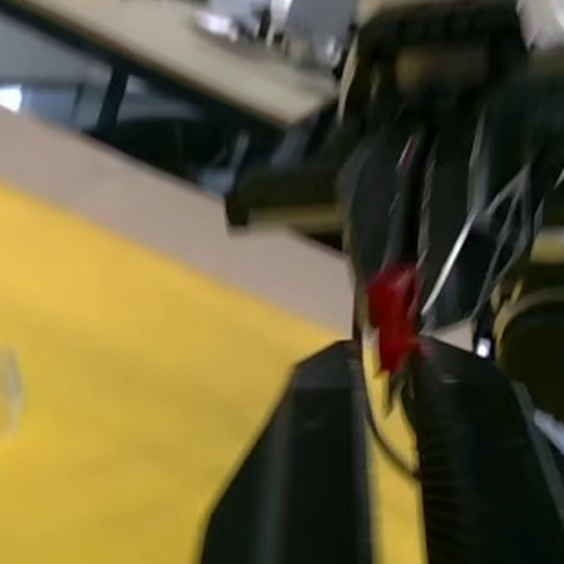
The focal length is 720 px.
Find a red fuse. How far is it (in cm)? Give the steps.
Position in the image: (393, 291)
Edge pixels: (393, 265), (393, 371)
Apparent size = 371 - 265 = 106 px
Actual size ~ 1.4 cm
Distance = focal length * actual size / apparent size = 720 * 1.4 / 106 = 9.5 cm
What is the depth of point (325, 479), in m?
0.07
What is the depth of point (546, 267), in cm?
30.8
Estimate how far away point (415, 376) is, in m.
0.09
